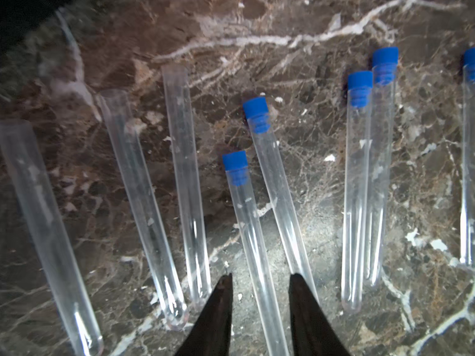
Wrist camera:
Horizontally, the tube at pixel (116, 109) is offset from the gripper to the left.
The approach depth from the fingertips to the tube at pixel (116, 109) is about 3 in.
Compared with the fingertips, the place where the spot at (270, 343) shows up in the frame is lower.
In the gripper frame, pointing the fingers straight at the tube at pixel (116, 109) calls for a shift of 4 in left and 2 in up.
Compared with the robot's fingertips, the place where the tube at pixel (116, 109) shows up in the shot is higher.
